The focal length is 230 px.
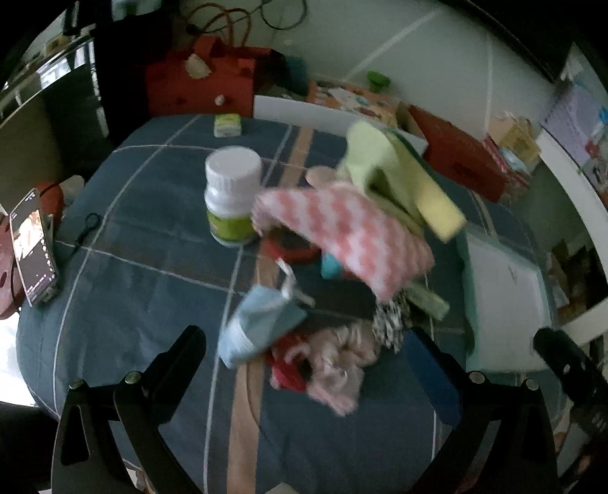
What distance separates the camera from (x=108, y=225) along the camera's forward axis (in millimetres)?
225

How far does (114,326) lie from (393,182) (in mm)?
284

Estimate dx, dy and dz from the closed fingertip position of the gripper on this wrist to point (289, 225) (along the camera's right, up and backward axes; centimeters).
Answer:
(-0.8, 5.9, -2.4)

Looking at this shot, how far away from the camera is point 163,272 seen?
22.2 cm

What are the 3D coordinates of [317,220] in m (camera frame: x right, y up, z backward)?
(0.010, 0.027, -0.150)

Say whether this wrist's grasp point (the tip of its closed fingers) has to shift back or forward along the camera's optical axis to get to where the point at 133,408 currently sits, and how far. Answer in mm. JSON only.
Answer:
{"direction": "back", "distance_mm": 84}

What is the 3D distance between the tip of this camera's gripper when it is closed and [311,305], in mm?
88

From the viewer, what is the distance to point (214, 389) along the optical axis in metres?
0.178

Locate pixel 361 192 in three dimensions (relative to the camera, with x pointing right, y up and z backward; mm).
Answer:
(38, 44, -143)

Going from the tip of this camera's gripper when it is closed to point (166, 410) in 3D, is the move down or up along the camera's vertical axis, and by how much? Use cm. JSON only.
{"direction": "down", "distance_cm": 1.8}

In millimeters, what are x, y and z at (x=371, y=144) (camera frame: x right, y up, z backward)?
(45, 77, -135)

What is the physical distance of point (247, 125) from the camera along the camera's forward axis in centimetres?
38.8

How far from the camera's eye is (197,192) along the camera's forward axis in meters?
0.281

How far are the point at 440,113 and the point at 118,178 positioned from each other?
0.934 m

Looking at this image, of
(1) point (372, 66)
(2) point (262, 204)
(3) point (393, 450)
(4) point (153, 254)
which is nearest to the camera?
(2) point (262, 204)

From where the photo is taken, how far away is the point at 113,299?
19.1 centimetres

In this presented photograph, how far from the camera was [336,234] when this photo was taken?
157 millimetres

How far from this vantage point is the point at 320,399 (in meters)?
0.167

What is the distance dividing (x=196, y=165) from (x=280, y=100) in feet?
0.821

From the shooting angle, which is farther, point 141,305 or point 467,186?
point 467,186

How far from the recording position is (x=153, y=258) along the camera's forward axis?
8.90 inches

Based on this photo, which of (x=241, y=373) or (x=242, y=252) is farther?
(x=242, y=252)

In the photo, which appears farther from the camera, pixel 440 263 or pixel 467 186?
pixel 467 186

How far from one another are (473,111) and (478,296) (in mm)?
739

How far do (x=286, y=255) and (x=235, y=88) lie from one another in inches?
16.43

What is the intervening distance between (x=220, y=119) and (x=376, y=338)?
421mm

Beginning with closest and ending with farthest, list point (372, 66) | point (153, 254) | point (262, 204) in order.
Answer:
1. point (262, 204)
2. point (153, 254)
3. point (372, 66)
